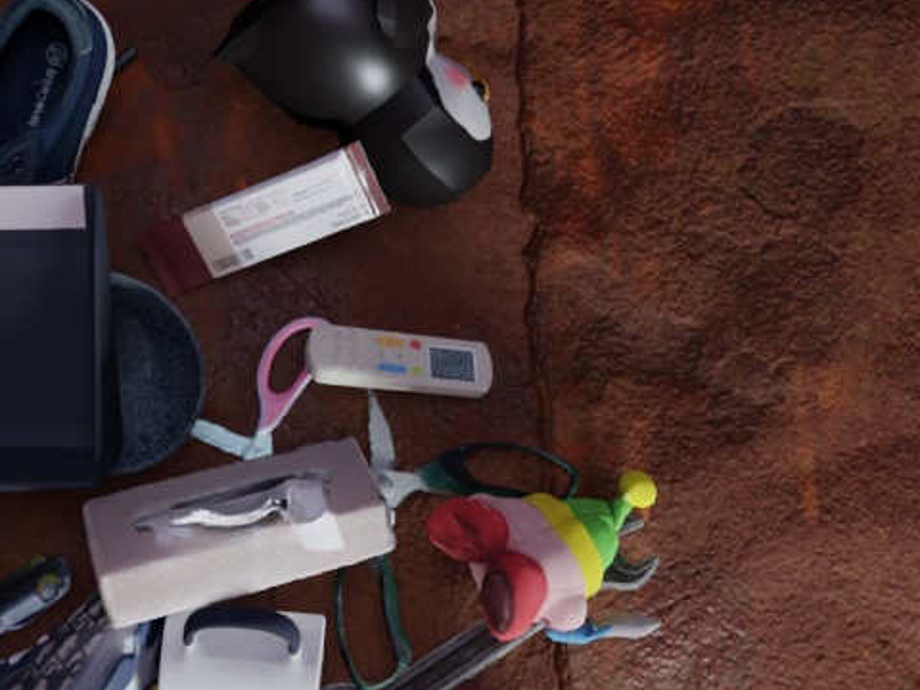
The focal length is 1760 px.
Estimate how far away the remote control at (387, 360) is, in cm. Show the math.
Opposite edges: (306, 351), (493, 374)
Physical span parallel to the image plane: about 12.4 cm
Apparent span = sqrt((493 - 306)^2 + (374 - 351)^2) = 188 px
Distance from the camera = focal length * physical span / apparent span = 1760 * 12.4 / 188 = 116.1 cm
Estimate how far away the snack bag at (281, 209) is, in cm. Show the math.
Opposite edges: (152, 267), (375, 177)
Physical span parallel to the image plane: about 15.5 cm
Apparent span = sqrt((375 - 152)^2 + (267 - 177)^2) = 240 px
Distance from the camera = focal length * physical span / apparent span = 1760 * 15.5 / 240 = 113.7 cm
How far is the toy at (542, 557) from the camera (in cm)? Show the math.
Opposite edges: (436, 508), (651, 506)
Physical span parallel to the image plane: about 13.5 cm
Apparent span = sqrt((651 - 436)^2 + (508 - 506)^2) = 215 px
Distance from the camera = focal length * physical span / apparent span = 1760 * 13.5 / 215 = 110.5 cm
